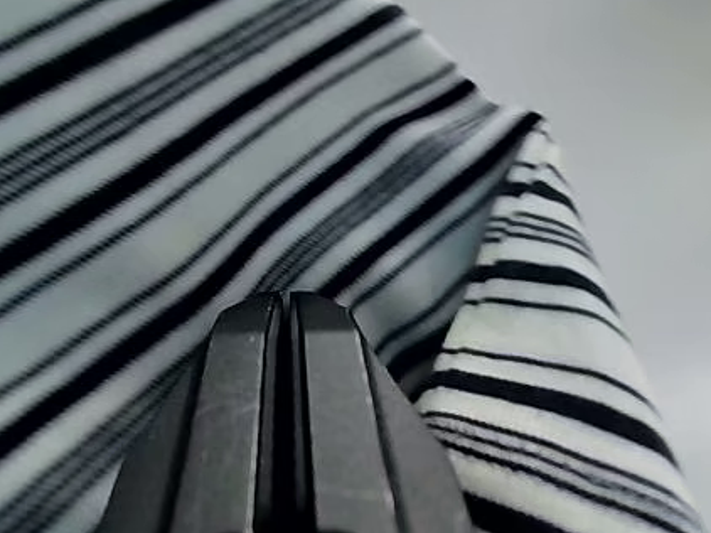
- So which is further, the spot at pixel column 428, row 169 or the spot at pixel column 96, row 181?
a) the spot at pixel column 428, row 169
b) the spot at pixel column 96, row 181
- a
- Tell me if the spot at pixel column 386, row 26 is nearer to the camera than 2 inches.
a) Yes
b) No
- b
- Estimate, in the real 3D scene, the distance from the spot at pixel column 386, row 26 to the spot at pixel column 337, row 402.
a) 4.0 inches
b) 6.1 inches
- a
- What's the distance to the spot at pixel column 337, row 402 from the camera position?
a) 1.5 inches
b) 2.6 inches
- b
